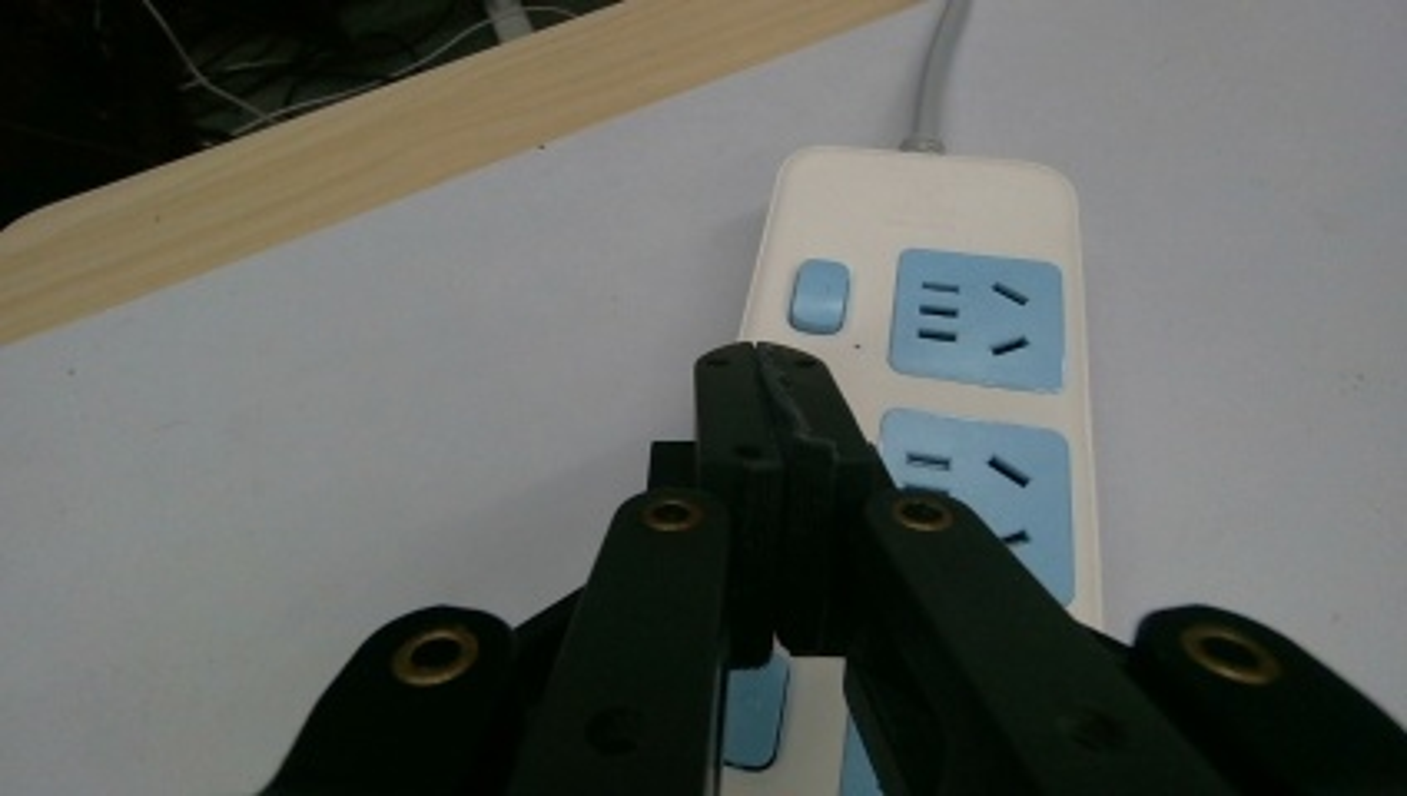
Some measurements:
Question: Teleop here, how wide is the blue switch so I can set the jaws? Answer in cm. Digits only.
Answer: 1.2

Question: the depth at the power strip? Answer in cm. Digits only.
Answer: 14.9

